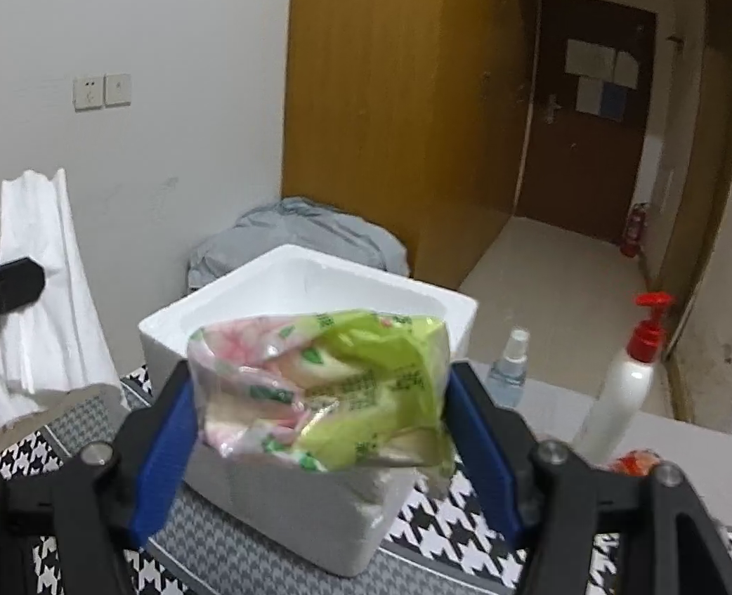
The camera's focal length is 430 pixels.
what depth is pixel (107, 582) at
Reply in plain English.

Estimated at 4.5cm.

In three-dimensional space, how far apart are pixel (220, 255) and pixel (685, 163)? Reply in plain English.

274.6cm or so.

Depth estimate for pixel (220, 255), please. Reply in plain English.

Looks like 127.4cm.

How far from the camera would you say pixel (206, 126) is? Reply in plain English.

119.7cm.

